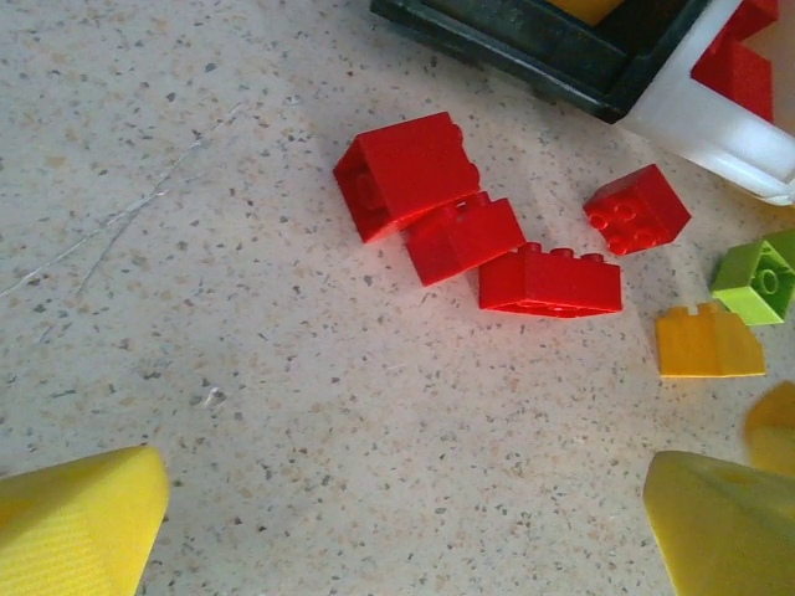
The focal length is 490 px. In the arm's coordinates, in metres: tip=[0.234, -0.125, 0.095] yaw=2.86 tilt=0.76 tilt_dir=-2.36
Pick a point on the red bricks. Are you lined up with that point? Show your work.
Red bricks: pixel (461, 236)
Going straight down, the gripper lands at: (303, 433)
Error right in the image ≈ 0.046 m
Error up in the image ≈ 0.068 m
Image right, in the arm's axes = (cos(yaw), sin(yaw)) = (cos(2.86), sin(2.86)) = (-0.961, 0.278)
Image up, in the arm's axes = (-sin(yaw), cos(yaw)) = (-0.278, -0.961)
Move = error right × image right + error up × image up = 0.046 × (-0.961, 0.278) + 0.068 × (-0.278, -0.961) = (-0.063, -0.053) m
New position = tip + move = (0.234, -0.125) + (-0.063, -0.053) = (0.171, -0.178) m
Distance to move = √((-0.063)² + (-0.053)²) = 0.082 m
Lined up (within 0.02 m)? 0.082 ≥ 0.02, so no
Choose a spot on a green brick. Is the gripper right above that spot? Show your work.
Green brick: pixel (755, 279)
Going straight down, the gripper lands at: (303, 433)
Error right in the image ≈ 0.226 m
Error up in the image ≈ 0.071 m
Image right, in the arm's axes = (cos(yaw), sin(yaw)) = (cos(2.86), sin(2.86)) = (-0.961, 0.278)
Image up, in the arm's axes = (-sin(yaw), cos(yaw)) = (-0.278, -0.961)
Move = error right × image right + error up × image up = 0.226 × (-0.961, 0.278) + 0.071 × (-0.278, -0.961) = (-0.237, -0.005) m
New position = tip + move = (0.234, -0.125) + (-0.237, -0.005) = (-0.003, -0.130) m
Distance to move = √((-0.237)² + (-0.005)²) = 0.237 m
Lined up (within 0.02 m)? 0.237 ≥ 0.02, so no
